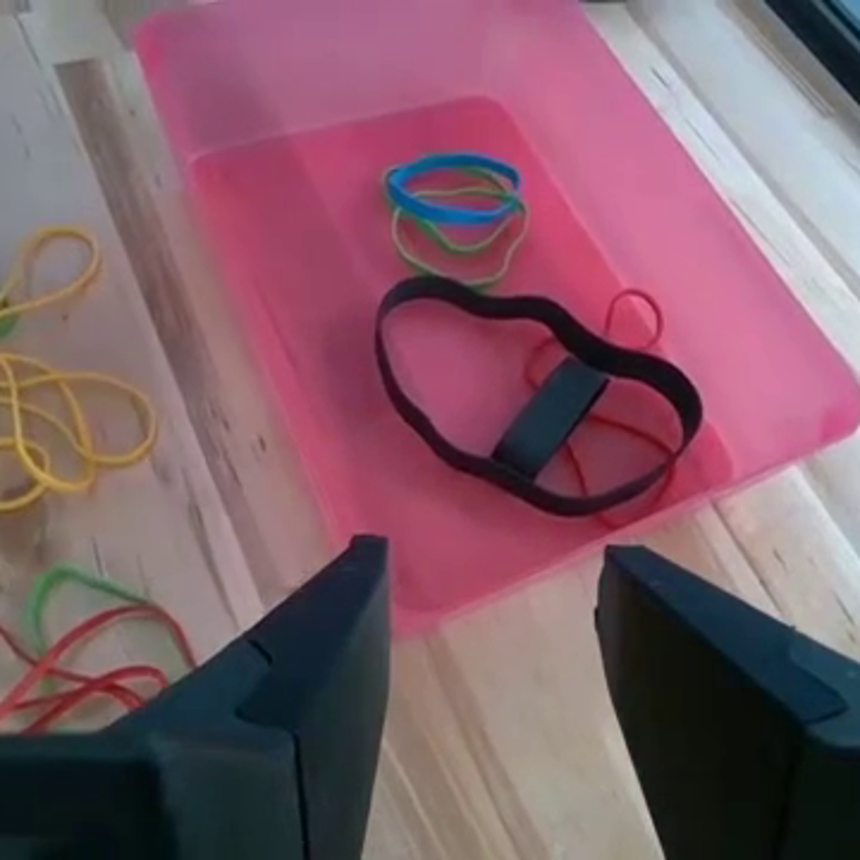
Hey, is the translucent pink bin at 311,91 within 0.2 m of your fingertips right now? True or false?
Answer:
false
